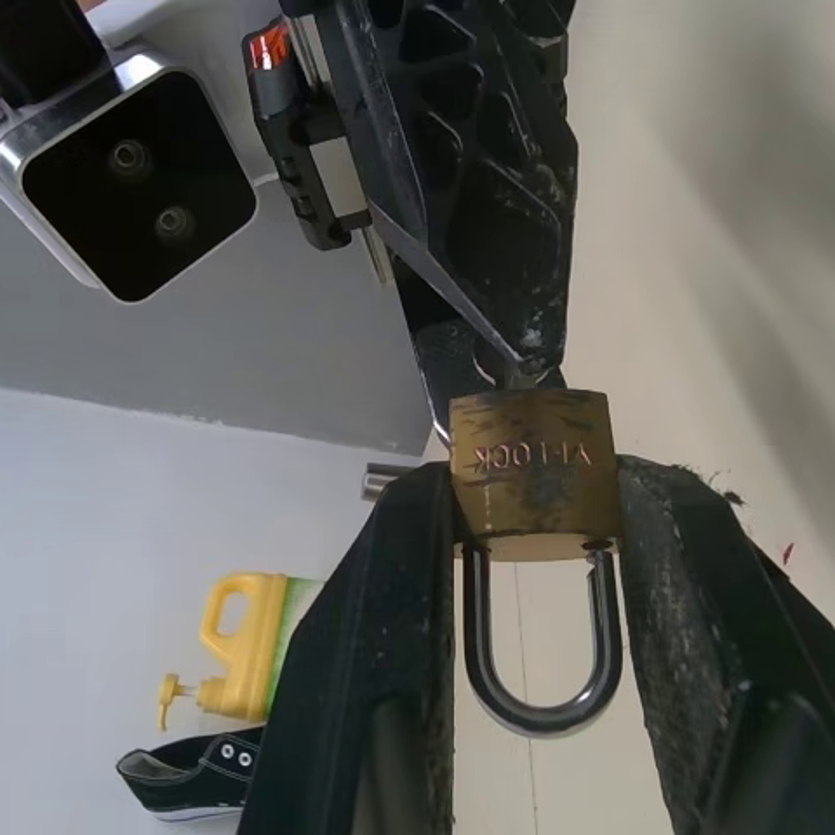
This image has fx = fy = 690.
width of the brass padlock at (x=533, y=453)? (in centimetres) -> That'd be about 2.2 cm.
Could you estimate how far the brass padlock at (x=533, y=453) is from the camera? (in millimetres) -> Approximately 93 mm.
